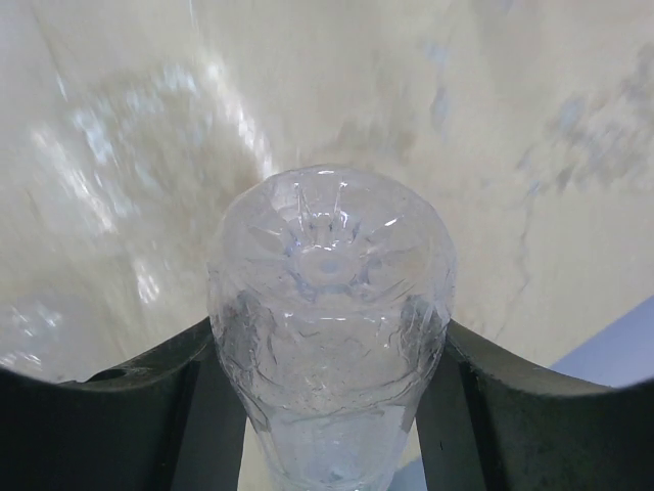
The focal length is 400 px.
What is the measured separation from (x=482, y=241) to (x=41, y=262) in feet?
1.056

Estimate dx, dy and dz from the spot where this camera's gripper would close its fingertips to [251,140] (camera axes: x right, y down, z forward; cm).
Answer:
(-5.3, -9.0, 11.3)

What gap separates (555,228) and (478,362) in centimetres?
33.4

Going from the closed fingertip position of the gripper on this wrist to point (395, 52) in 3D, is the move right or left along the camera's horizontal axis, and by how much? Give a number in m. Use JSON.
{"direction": "right", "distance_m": 0.043}

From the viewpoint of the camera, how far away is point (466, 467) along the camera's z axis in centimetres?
7.8

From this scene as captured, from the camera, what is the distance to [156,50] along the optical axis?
0.233 m

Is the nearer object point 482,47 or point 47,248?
point 47,248

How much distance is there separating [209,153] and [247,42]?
0.072m

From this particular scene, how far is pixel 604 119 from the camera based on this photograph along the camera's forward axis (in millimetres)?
348

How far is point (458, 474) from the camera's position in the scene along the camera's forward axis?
0.083 metres

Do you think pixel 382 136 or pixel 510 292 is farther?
pixel 510 292

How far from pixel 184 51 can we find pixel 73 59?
0.196 ft

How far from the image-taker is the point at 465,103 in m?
0.303

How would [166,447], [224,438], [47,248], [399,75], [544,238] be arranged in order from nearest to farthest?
[166,447], [224,438], [47,248], [399,75], [544,238]

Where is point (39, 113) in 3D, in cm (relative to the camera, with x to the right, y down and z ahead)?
(-16.6, -7.8, 22.3)

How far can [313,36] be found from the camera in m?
0.257

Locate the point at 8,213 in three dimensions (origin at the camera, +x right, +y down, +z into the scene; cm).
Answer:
(-19.0, -2.2, 23.2)

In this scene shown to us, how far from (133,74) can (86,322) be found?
15.9 centimetres

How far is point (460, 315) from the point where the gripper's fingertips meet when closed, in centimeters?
23.9

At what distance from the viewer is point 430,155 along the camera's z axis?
30.5cm

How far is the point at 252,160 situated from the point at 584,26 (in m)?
0.284

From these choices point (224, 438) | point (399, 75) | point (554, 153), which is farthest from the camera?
point (554, 153)

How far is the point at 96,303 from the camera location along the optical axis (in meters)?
0.260

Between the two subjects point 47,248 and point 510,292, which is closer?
point 47,248

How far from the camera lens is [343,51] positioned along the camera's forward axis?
265 millimetres

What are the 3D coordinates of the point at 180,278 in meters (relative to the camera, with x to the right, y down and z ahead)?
(-0.105, 0.018, 0.272)

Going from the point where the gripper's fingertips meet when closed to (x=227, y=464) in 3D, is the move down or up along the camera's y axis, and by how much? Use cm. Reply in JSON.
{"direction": "down", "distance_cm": 3.7}
